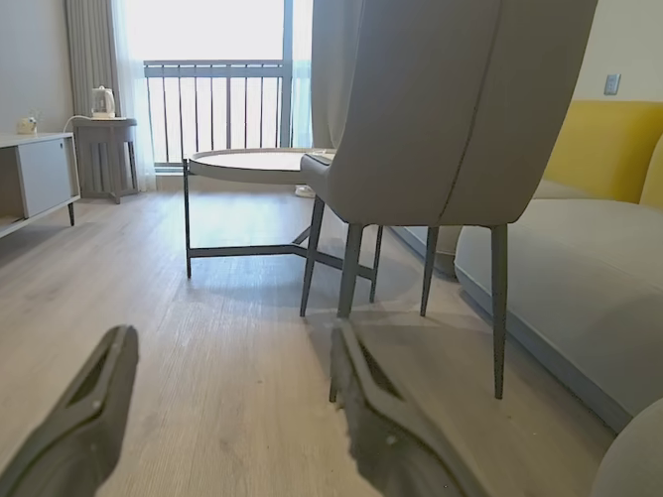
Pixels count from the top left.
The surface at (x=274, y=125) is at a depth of 3714 millimetres.
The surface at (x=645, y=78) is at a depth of 2267 millimetres.
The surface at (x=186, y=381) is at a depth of 1109 millimetres.
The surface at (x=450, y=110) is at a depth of 918 millimetres.
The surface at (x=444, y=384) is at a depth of 1186 millimetres.
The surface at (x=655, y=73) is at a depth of 2220 millimetres.
